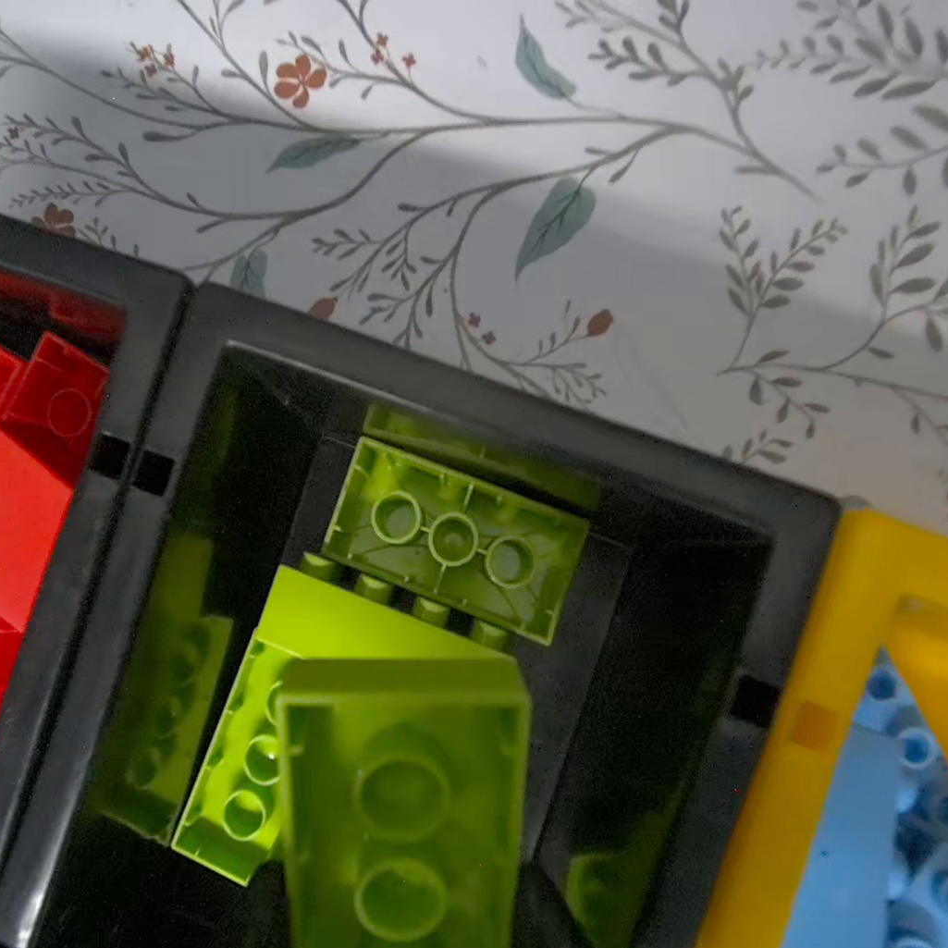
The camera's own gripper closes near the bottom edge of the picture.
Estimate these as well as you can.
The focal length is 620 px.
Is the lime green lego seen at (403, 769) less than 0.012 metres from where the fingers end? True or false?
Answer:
false
